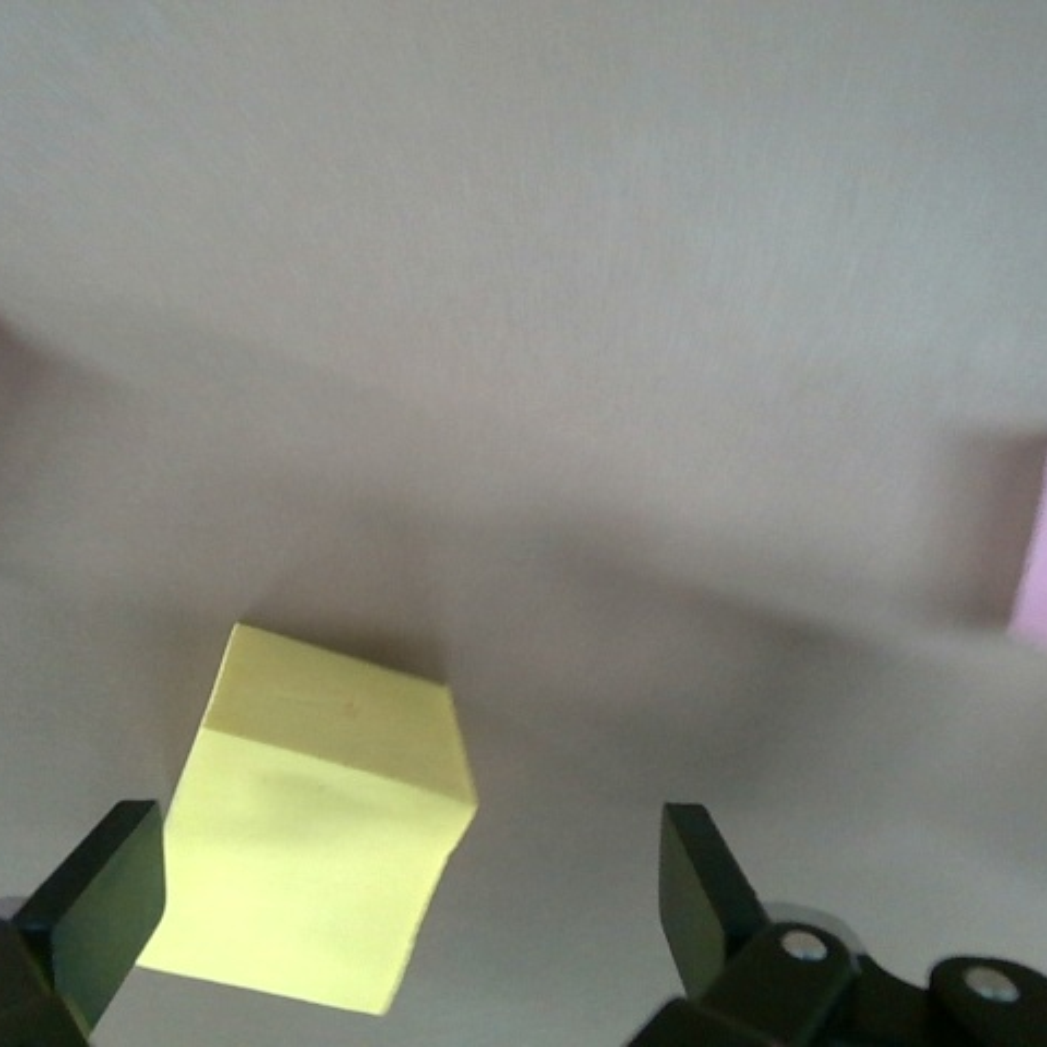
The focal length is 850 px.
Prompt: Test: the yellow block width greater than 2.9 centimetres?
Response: yes

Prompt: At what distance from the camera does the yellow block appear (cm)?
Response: approx. 17.5 centimetres

